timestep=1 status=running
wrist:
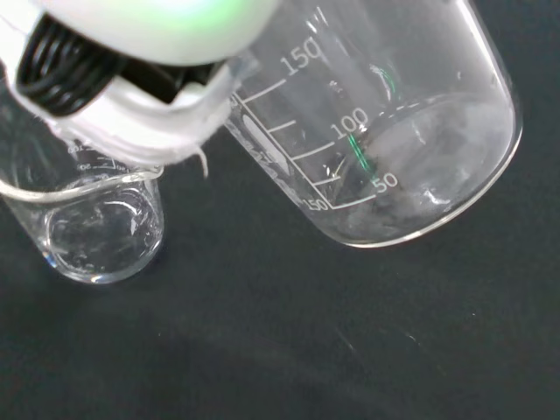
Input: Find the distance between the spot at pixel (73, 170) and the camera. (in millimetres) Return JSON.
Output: {"estimate_mm": 295}
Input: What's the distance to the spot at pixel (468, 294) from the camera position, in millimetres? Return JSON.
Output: {"estimate_mm": 303}
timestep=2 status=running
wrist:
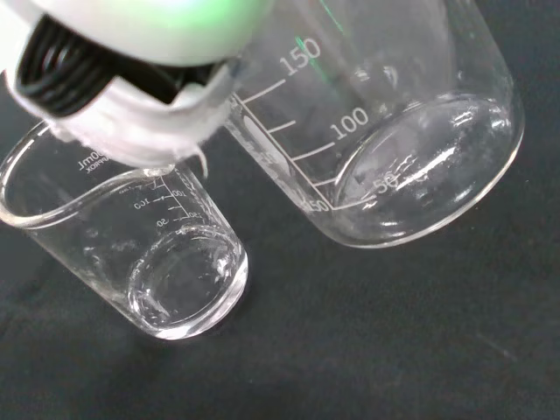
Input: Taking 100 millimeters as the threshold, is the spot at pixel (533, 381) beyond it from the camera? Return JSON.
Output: {"estimate": true}
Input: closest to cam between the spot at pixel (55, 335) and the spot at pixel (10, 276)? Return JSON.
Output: {"estimate": "spot at pixel (55, 335)"}
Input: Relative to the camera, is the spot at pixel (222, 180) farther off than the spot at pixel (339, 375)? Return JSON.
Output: {"estimate": true}
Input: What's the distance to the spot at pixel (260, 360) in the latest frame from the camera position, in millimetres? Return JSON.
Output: {"estimate_mm": 225}
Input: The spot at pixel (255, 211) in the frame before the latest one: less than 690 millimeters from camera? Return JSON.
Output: {"estimate": true}
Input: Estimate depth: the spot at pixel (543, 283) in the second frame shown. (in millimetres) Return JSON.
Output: {"estimate_mm": 206}
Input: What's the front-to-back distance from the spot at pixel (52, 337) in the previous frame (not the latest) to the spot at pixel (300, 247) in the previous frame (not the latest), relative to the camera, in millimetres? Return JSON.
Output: {"estimate_mm": 40}
